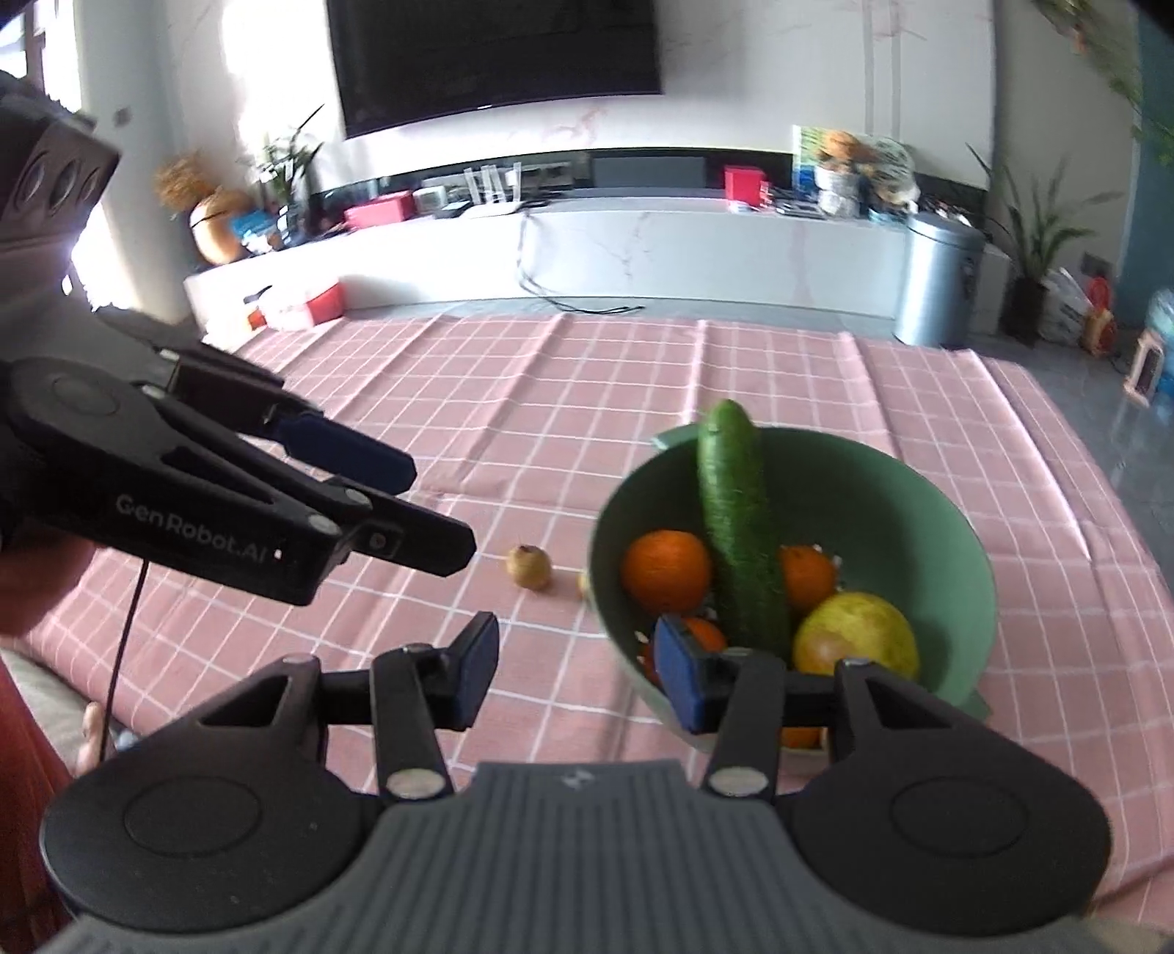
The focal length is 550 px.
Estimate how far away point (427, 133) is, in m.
1.684
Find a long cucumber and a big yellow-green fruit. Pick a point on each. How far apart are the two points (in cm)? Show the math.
Long cucumber: pixel (734, 529), depth ≈ 25.5 cm
Big yellow-green fruit: pixel (855, 635), depth ≈ 21.4 cm
Offset in the image plane ≈ 6.6 cm
Depth offset = 25.5 − 21.4 = 4.1 cm
Straight-line distance = √(offset in the image plane² + depth offset²) = √(6.6² + 4.1²) = 7.8 cm
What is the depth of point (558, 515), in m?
0.377
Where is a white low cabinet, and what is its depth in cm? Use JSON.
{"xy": [661, 250], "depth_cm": 160.6}
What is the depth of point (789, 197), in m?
1.559
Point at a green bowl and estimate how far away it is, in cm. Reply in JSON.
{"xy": [954, 514], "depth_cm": 23.3}
